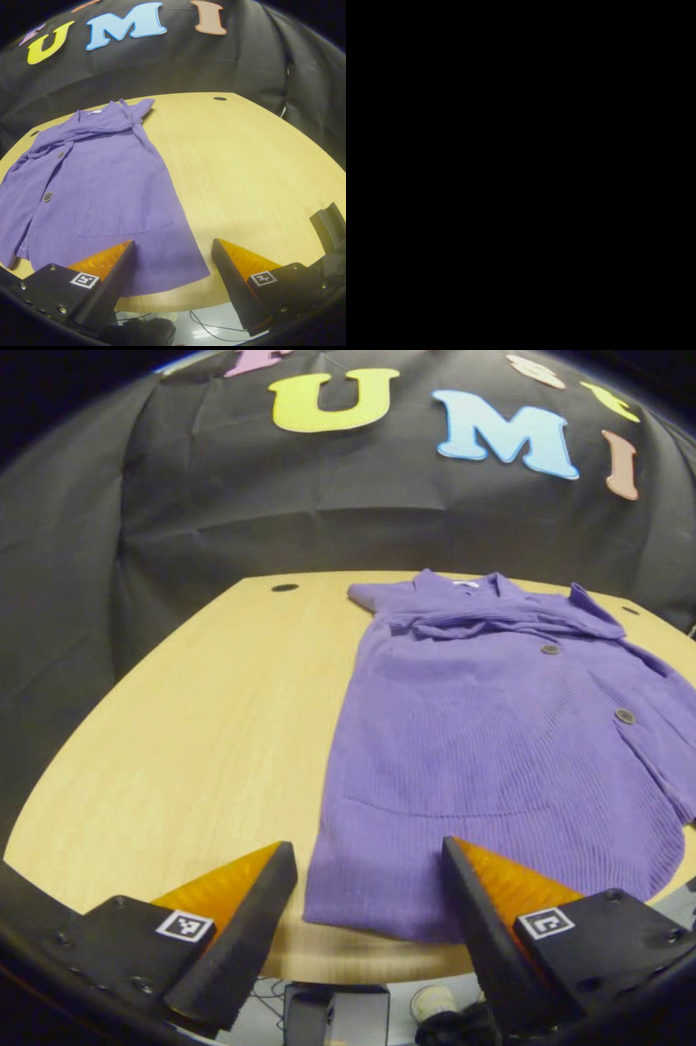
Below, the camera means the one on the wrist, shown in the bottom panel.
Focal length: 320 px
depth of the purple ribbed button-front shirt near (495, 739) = 0.228 meters
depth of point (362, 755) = 0.227 meters
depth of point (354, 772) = 0.214 meters
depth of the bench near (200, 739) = 0.253 meters
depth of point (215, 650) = 0.401 meters
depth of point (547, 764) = 0.195 meters
